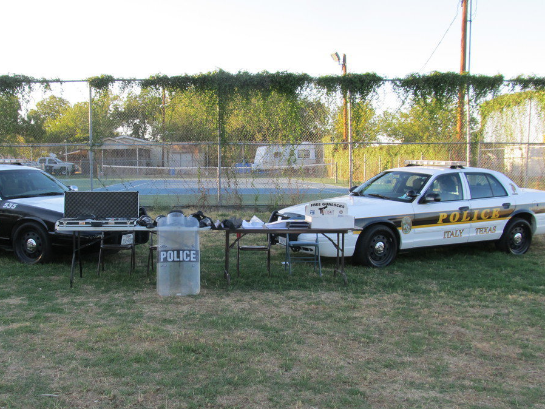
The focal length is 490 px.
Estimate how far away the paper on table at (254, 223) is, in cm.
628.9
